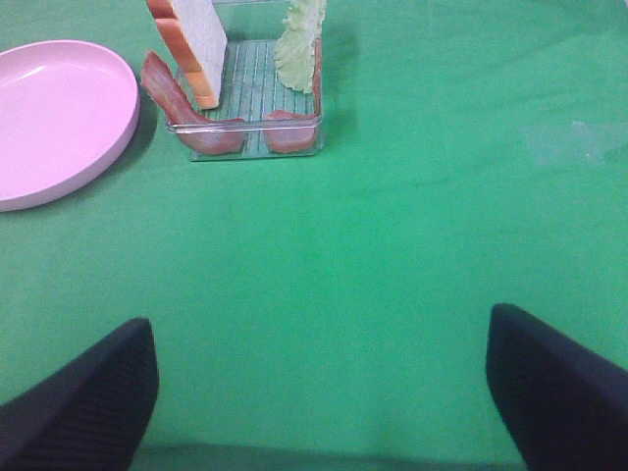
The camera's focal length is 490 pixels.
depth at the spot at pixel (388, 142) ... 432 mm
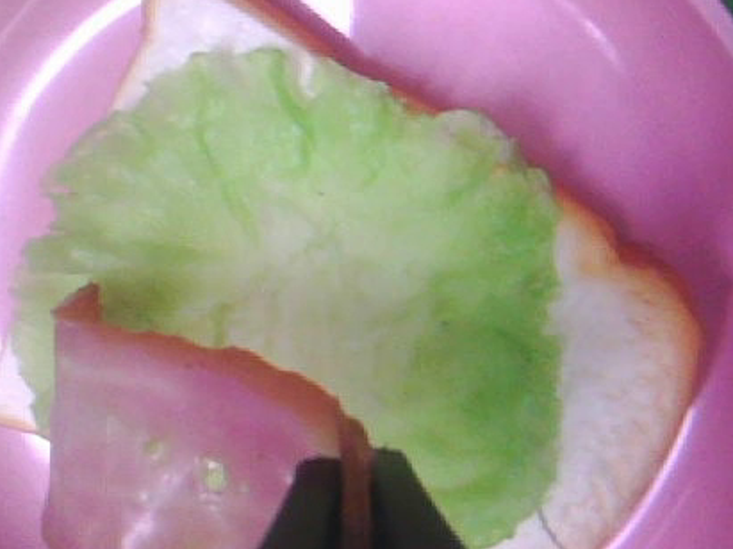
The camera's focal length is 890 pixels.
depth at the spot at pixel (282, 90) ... 165 mm
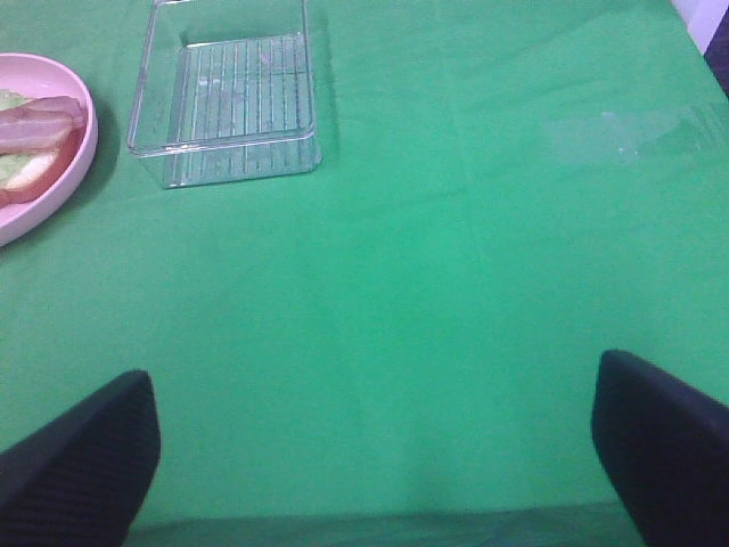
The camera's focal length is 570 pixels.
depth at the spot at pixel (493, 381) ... 329 mm
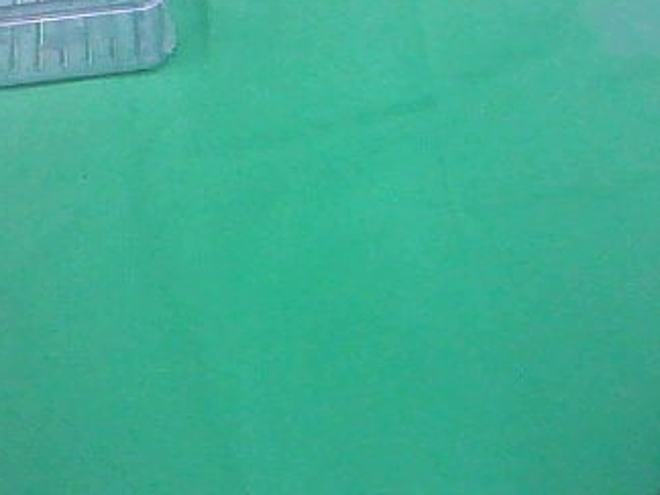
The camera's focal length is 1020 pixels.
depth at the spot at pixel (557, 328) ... 358 mm
